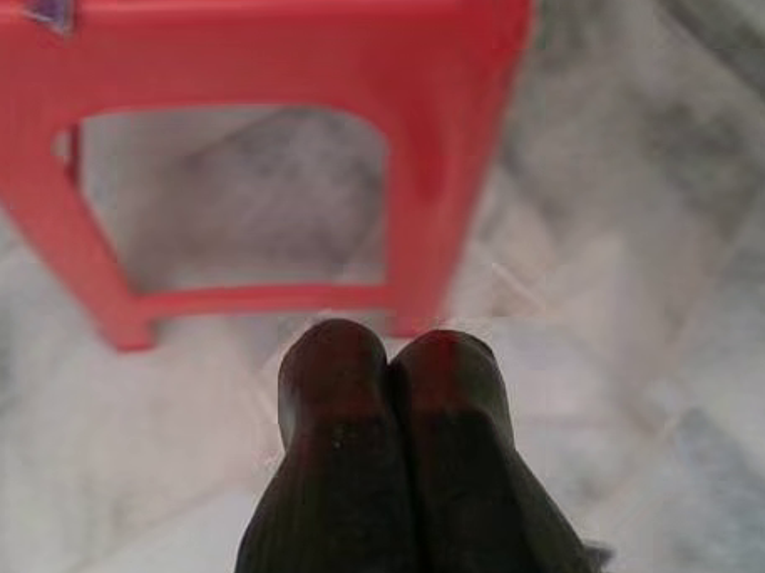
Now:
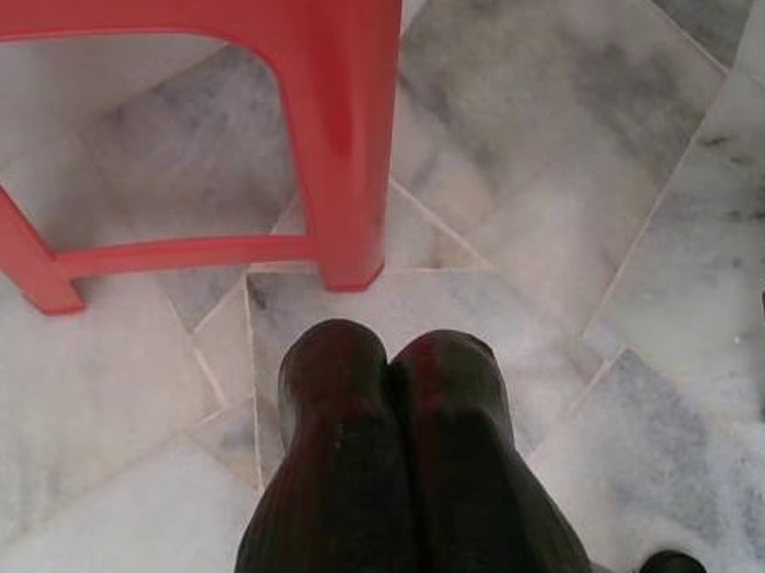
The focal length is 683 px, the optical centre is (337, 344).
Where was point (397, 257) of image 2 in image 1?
[462, 306]
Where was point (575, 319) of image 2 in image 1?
[639, 374]
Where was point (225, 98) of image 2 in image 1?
[298, 146]
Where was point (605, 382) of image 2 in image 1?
[669, 439]
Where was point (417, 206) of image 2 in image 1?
[484, 256]
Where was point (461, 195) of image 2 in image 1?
[526, 247]
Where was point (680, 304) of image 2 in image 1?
[747, 362]
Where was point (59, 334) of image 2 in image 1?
[129, 370]
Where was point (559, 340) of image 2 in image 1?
[623, 395]
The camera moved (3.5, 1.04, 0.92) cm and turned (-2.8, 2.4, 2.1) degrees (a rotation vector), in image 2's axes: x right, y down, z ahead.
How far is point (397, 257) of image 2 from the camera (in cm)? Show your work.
In image 1: (462, 306)
Lens distortion: small
Without the rotation = (462, 306) rotated by (2.8, -2.4, -2.1) degrees = (431, 269)
Parallax in x = 431 - 397 = 34 px
Pixels from centre = 431 - 337 = 94 px
Depth = (focal length × move right - pixels from centre × move ahead) / parallax = (683 × 3.5 - 94 × 0.92) / 34 = (2390.5 - 86.48) / 34 = 2304.02 / 34 = 67.8 cm
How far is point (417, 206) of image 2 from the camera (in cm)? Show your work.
In image 1: (484, 256)
Lens distortion: small
Without the rotation = (484, 256) rotated by (2.8, -2.4, -2.1) degrees = (451, 218)
Parallax in x = 451 - 417 = 34 px
Pixels from centre = 451 - 337 = 114 px
Depth = (focal length × move right - pixels from centre × move ahead) / parallax = (683 × 3.5 - 114 × 0.92) / 34 = (2390.5 - 104.88) / 34 = 2285.62 / 34 = 67.2 cm
